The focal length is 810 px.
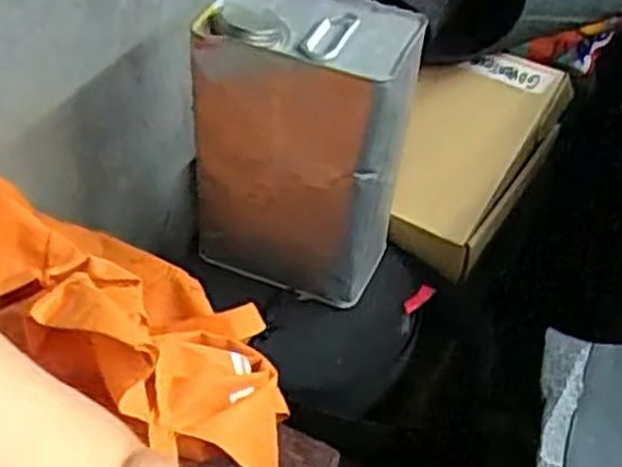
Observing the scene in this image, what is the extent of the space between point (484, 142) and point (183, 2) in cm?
30.3

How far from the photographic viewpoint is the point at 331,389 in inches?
25.41

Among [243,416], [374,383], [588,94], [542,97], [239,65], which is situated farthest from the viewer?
[588,94]

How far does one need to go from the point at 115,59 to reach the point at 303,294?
10.29 inches

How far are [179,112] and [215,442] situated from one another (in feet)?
1.366

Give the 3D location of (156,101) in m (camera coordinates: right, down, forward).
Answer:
(-0.145, -0.123, 0.762)

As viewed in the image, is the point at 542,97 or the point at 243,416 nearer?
the point at 243,416

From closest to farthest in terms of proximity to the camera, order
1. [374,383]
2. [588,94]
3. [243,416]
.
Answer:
[243,416], [374,383], [588,94]

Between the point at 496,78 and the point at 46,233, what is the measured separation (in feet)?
1.483

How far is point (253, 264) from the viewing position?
0.703m

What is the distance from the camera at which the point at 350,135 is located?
1.942 feet

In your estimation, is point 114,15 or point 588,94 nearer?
point 114,15

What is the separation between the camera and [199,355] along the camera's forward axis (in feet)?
1.661

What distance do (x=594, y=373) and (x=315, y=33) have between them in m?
0.372

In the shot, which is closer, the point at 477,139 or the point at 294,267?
the point at 294,267

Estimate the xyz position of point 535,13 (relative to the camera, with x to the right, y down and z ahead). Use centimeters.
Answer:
(20.1, -19.6, 75.5)

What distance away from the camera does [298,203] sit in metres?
0.642

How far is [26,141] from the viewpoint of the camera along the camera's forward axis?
25.29 inches

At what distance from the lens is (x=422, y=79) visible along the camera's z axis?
31.12 inches

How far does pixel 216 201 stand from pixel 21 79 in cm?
18.0

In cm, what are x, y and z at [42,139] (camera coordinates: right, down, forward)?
(-21.8, -7.6, 65.2)

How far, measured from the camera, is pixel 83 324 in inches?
16.81

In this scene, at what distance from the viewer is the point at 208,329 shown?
560mm
